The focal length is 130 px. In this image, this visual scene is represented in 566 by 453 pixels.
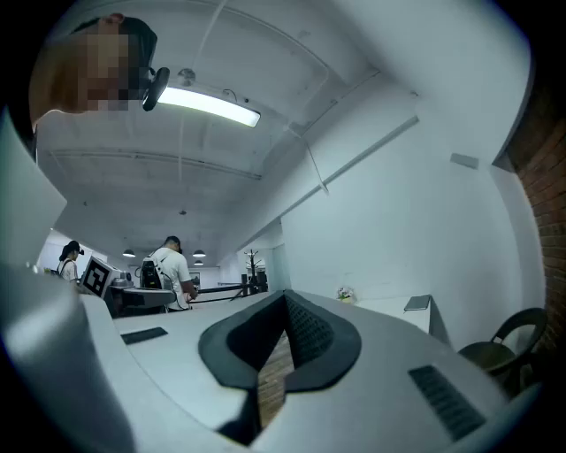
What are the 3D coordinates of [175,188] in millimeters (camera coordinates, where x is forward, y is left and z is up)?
(3016, 3001, 1025)

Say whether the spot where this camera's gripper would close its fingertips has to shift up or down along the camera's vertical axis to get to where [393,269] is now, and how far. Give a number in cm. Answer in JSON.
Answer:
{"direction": "down", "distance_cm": 33.0}

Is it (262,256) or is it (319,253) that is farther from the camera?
(262,256)

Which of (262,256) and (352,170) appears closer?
(352,170)

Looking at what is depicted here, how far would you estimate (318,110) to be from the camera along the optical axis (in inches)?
62.51

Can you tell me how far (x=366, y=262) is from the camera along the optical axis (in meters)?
1.137

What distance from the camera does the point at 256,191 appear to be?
10.903 feet

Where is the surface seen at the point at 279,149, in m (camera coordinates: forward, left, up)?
(2.351, 0.077, 1.440)

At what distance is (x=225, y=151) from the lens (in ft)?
7.609

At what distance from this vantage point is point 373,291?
1.033 m

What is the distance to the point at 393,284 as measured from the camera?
0.895 m

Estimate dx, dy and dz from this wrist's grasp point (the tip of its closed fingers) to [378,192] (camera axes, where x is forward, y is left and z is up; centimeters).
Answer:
(97.6, -90.5, 36.1)

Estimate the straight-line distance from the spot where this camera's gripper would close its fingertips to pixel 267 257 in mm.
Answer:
6198

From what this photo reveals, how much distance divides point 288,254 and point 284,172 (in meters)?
1.454

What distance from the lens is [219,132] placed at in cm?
191.8

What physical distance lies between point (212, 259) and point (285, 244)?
17.671ft

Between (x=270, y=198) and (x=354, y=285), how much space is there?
2131 mm

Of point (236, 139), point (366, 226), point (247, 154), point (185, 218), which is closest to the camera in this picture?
point (366, 226)

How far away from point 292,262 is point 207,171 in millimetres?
2819

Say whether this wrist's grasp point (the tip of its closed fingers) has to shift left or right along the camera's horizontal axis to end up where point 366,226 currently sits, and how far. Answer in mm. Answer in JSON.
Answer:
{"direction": "right", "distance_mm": 810}

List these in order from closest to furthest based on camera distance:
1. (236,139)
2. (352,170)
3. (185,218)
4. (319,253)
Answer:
(352,170)
(319,253)
(236,139)
(185,218)

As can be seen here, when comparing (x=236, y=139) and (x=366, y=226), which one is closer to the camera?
(x=366, y=226)

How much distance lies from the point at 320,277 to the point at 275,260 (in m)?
4.769

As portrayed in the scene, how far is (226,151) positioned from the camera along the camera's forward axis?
2331 millimetres

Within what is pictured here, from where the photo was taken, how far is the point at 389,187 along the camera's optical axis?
998mm

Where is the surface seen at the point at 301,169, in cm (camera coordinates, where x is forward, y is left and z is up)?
(196.8, -26.7, 86.4)

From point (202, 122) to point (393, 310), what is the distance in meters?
3.274
